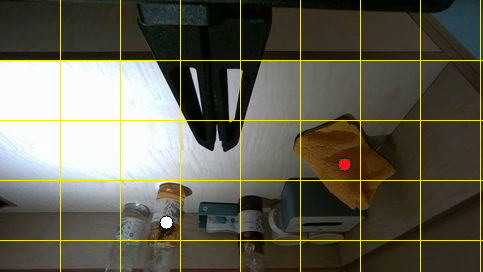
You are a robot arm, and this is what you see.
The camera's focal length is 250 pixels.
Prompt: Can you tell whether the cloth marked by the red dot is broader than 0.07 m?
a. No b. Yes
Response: b. Yes

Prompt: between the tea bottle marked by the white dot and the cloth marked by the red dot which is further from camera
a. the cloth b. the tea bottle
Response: b. the tea bottle

